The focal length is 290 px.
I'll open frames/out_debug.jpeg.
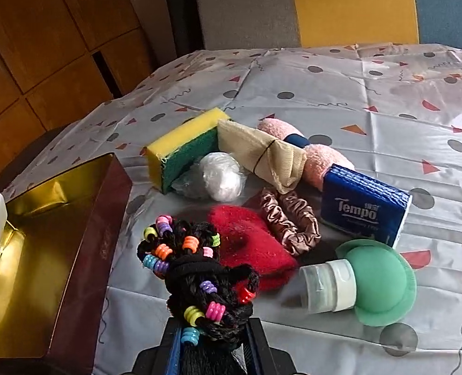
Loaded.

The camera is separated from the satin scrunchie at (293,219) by 24.7 centimeters.
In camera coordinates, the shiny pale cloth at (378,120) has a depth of 36.7 centimeters.
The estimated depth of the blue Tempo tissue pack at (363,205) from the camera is 20.5 centimeters.
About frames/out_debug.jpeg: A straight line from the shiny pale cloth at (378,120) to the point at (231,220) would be 27.7 centimeters long.
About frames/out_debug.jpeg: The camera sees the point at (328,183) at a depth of 22.1 centimeters.
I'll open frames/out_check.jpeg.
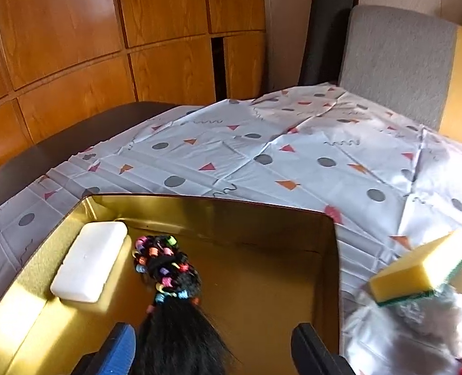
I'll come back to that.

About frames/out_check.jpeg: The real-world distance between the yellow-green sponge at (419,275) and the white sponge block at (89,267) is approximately 29.2 centimeters.
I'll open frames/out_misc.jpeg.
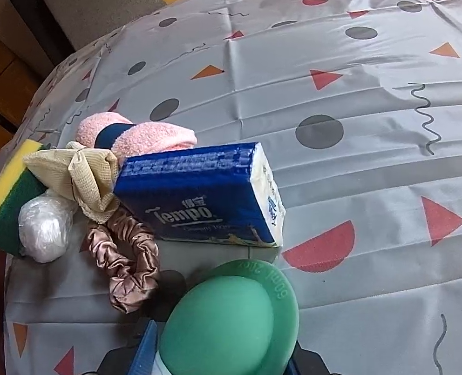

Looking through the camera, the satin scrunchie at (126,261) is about 15.5 centimeters away.
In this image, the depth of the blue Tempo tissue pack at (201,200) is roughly 11.7 centimeters.
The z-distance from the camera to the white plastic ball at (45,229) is 17.2 centimeters.
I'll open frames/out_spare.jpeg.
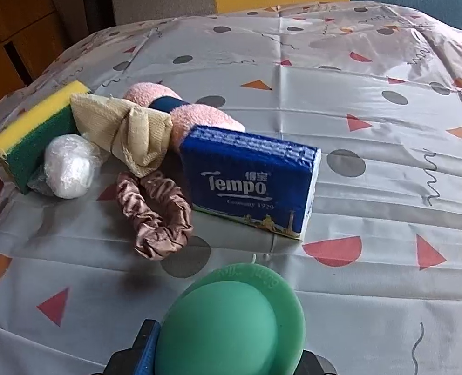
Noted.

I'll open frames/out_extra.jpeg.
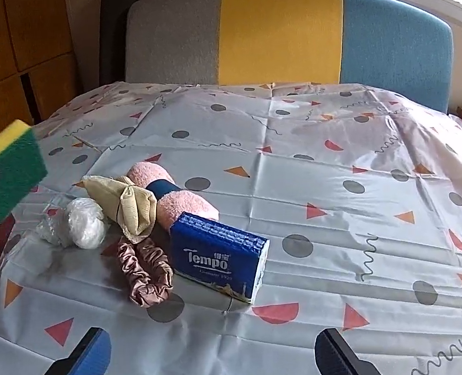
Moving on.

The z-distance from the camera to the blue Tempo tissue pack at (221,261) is 20.1 centimeters.
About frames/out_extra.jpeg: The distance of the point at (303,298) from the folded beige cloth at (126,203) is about 17.2 centimeters.
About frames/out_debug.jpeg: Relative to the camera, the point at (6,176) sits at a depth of 69.1 centimeters.
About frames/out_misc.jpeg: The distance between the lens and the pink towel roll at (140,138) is 17.3 centimeters.
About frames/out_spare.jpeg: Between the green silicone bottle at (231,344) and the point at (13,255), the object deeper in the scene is the point at (13,255).
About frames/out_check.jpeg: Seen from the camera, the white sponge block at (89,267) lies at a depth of 24.9 centimeters.
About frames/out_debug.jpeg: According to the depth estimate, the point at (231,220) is 24.1 centimeters from the camera.
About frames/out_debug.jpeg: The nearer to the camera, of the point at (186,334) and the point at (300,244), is the point at (186,334).
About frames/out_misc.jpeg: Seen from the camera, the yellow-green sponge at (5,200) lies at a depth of 18.8 centimeters.
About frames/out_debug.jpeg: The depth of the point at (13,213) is 39.7 centimeters.
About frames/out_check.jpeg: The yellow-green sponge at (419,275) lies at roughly 17.5 centimeters from the camera.
